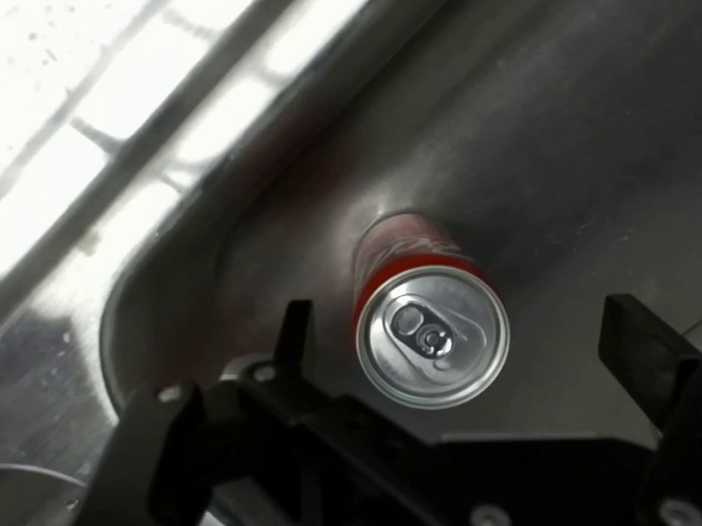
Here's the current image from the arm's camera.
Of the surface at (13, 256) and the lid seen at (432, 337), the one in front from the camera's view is the surface at (13, 256).
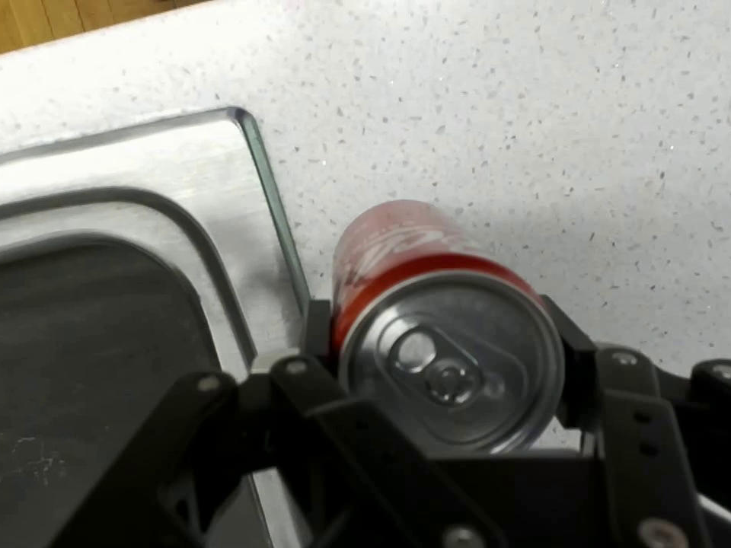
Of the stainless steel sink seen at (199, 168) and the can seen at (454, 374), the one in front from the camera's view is the can.
